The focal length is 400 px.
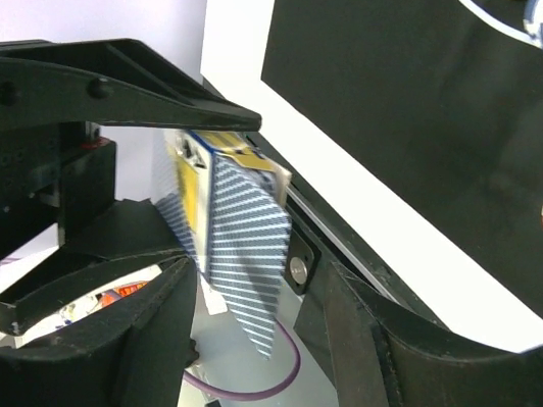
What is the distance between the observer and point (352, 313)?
99 mm

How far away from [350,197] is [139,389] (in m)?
0.304

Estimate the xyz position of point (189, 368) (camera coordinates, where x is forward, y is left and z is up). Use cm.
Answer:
(83.5, 17.4, -35.1)

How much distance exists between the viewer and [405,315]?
93mm

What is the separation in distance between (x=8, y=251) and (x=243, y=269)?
0.111m

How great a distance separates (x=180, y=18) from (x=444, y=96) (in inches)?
17.66

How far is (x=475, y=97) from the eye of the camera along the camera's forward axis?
253 millimetres

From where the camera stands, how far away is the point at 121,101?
16.1 centimetres

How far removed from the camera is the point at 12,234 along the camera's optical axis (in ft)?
0.595

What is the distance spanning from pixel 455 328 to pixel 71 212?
265 millimetres

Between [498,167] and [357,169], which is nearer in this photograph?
[498,167]

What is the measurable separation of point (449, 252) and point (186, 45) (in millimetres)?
500

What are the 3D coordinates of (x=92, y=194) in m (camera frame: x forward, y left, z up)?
(0.215, 0.096, 0.005)

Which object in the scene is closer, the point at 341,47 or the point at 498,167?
the point at 498,167

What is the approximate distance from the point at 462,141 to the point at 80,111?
22.7 cm

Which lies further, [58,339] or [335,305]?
[335,305]

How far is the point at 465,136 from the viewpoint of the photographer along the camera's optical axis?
0.262 m

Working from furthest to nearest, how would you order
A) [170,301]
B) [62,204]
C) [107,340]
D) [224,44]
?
[224,44] > [62,204] > [170,301] > [107,340]

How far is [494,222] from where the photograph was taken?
253mm

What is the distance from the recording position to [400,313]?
3.69 inches

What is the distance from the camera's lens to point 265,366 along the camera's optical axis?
56.4cm

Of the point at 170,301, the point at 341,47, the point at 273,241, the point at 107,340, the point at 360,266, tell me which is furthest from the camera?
the point at 360,266

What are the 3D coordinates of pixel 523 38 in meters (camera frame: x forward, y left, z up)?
(0.225, -0.139, 0.091)
